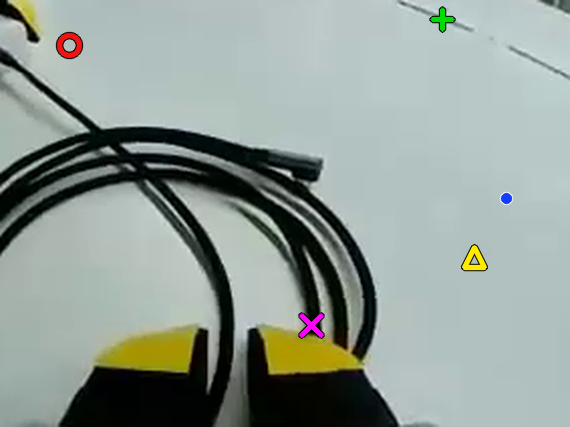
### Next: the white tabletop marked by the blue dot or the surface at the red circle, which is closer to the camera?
the white tabletop marked by the blue dot

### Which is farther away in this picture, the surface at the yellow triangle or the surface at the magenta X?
the surface at the yellow triangle

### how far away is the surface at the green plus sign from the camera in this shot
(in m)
around 0.499 metres

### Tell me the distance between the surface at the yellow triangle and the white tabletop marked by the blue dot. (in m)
around 0.058 metres

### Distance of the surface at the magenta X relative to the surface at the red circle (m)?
around 0.313 metres

